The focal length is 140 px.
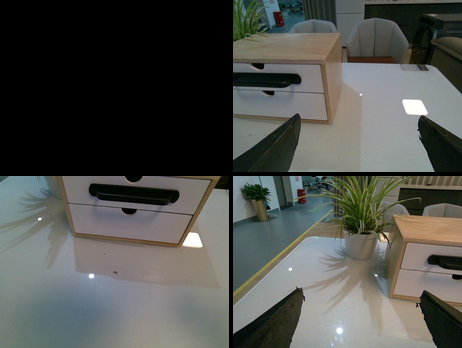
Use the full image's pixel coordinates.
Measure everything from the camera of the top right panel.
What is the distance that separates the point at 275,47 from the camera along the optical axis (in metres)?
0.409

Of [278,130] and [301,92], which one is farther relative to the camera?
[301,92]

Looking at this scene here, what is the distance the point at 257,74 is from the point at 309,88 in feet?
0.450

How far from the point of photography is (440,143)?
78 millimetres

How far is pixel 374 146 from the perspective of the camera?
1.279 feet

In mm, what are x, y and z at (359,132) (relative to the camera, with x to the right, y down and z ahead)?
(35, 133, 428)

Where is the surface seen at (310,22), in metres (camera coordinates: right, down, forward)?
(-0.326, -0.572, 1.242)

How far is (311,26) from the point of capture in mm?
1244

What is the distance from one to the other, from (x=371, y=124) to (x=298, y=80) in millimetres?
259

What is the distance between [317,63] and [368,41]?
95.8 cm

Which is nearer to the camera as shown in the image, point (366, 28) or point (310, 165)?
point (310, 165)

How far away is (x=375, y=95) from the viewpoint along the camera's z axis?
0.590m

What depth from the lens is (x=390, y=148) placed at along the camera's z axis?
0.383 metres

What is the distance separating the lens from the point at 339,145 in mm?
390

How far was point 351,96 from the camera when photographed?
581 mm

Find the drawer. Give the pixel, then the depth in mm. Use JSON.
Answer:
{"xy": [310, 83], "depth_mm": 357}

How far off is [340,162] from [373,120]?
0.565 feet

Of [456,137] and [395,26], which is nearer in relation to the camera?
[456,137]
